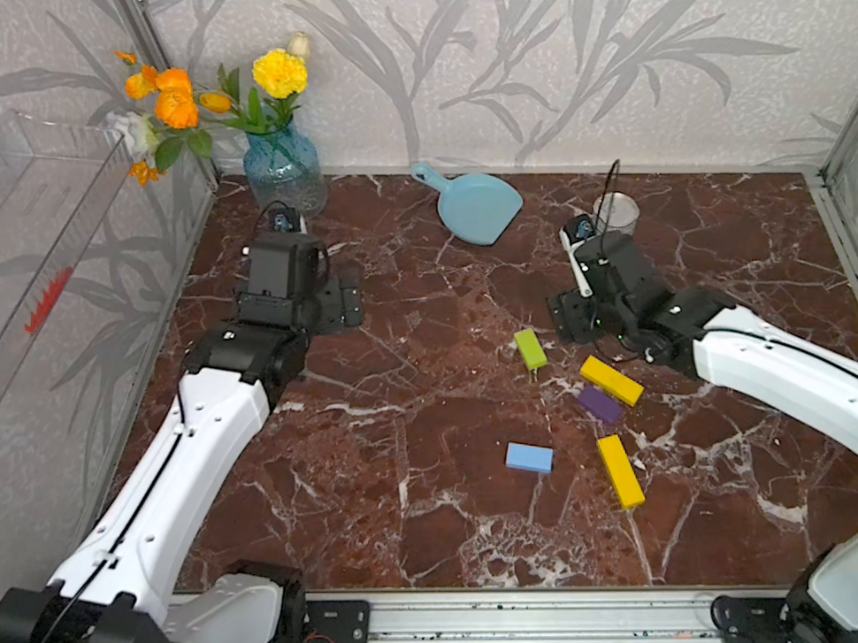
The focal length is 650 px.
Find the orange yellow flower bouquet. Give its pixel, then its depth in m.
(183, 118), 0.808 m
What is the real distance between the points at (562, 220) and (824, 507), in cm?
58.0
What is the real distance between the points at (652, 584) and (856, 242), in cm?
73.2
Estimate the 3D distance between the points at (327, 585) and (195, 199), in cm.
75.4
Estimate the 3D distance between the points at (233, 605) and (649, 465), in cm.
53.8
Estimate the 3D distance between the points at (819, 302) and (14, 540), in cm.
115.8
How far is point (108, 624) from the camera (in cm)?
38.5
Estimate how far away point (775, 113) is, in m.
1.18
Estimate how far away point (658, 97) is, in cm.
115.7
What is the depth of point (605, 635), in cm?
76.5
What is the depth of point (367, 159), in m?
1.26
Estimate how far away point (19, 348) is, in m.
0.63
